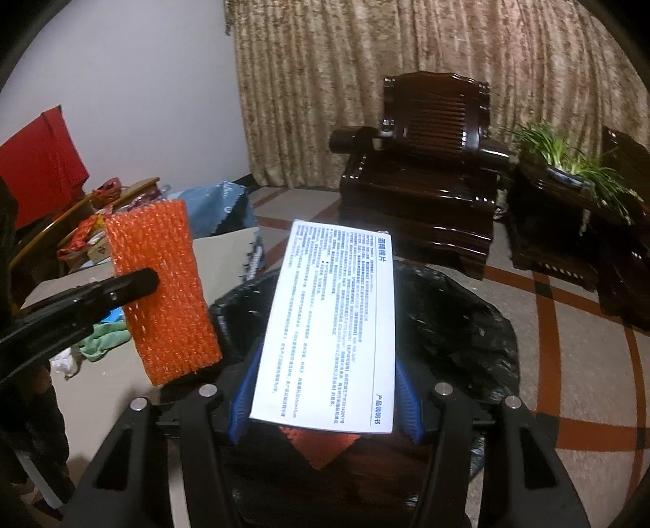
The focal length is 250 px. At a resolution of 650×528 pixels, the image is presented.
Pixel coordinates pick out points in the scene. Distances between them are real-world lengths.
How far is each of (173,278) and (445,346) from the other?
289 mm

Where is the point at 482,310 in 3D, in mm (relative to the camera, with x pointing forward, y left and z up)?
(228, -167, -35)

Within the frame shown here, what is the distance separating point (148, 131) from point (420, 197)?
206.3 cm

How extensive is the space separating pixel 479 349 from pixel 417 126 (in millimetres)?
1564

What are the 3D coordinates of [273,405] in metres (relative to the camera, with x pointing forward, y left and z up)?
(0.082, 0.019, -0.047)

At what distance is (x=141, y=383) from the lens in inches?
9.44

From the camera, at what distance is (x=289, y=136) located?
2.04 meters

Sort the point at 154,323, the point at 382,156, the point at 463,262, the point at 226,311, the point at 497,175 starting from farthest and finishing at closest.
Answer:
the point at 382,156 > the point at 463,262 > the point at 497,175 > the point at 226,311 > the point at 154,323

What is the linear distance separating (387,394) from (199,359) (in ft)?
0.48

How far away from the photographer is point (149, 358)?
13.9cm

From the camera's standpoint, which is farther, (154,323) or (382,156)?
(382,156)

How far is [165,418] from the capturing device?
0.203 feet

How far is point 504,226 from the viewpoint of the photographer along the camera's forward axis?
54.48 inches

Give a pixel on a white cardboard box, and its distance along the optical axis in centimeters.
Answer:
(331, 325), 10.2 centimeters

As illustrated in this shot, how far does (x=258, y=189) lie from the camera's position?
8.130 feet

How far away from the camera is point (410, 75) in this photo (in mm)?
1162

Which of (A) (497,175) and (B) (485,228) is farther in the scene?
(B) (485,228)

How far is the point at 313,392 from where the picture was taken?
86 millimetres
